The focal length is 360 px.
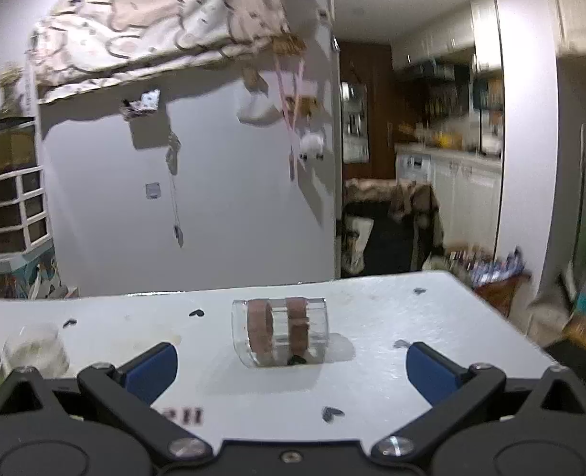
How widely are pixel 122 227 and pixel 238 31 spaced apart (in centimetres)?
83.1

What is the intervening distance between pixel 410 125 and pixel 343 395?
340.3 centimetres

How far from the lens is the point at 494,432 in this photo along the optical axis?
0.052m

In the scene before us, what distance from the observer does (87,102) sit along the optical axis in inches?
43.08

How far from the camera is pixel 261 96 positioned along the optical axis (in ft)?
3.838

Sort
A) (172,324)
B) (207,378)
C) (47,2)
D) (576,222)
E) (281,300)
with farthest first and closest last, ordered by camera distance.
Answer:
1. (576,222)
2. (47,2)
3. (172,324)
4. (281,300)
5. (207,378)

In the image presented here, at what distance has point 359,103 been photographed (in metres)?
3.287

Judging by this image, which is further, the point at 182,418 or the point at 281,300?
the point at 281,300

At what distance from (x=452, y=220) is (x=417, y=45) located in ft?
5.154

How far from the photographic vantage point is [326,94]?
1192 mm

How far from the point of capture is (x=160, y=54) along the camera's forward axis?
3.437 ft

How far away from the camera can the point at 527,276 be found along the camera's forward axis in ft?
5.113

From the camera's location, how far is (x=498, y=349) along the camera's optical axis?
1.491ft

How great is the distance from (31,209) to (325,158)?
3.663 ft

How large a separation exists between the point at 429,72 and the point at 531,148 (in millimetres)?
1437

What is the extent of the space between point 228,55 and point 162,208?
601 mm

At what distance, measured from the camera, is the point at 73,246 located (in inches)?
48.83

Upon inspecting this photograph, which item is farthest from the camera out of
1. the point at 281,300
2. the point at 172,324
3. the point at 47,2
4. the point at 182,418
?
the point at 47,2

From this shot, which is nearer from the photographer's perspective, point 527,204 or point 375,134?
point 527,204

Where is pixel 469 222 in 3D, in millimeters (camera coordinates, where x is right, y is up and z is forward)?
(1159, 115, 2140)

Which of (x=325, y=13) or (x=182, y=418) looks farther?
(x=325, y=13)

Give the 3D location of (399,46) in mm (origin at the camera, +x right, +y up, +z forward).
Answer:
(1012, 1858, 2955)

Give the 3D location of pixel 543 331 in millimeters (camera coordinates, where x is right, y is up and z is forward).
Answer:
(1250, -446, 1407)
